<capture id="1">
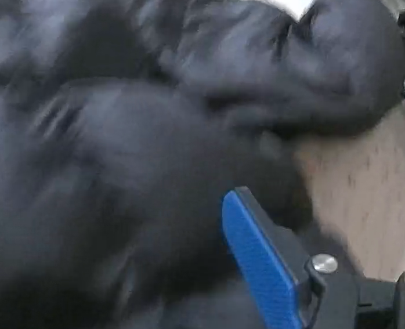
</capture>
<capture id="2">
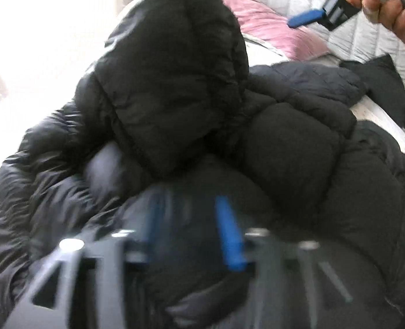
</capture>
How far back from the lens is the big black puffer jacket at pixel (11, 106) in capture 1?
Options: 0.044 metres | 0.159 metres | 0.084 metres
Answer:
0.159 metres
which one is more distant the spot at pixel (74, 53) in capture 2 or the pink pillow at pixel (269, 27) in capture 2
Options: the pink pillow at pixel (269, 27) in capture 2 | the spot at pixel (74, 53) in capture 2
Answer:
the spot at pixel (74, 53) in capture 2
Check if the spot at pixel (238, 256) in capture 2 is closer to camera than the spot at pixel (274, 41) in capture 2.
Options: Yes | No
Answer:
Yes
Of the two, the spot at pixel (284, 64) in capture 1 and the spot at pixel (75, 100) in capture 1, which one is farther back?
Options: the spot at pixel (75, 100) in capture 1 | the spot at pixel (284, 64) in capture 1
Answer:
the spot at pixel (284, 64) in capture 1
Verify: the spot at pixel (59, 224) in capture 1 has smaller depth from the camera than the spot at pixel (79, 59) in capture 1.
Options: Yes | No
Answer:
Yes
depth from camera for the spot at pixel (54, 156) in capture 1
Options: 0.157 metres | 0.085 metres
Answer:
0.157 metres
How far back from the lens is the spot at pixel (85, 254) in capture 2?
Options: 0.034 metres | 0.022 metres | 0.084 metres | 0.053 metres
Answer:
0.053 metres
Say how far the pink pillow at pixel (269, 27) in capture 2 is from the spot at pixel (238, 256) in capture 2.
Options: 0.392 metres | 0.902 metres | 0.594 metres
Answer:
0.902 metres
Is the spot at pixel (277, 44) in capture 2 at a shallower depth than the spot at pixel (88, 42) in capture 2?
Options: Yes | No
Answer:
Yes
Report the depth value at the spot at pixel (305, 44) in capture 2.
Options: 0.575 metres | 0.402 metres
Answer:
0.575 metres
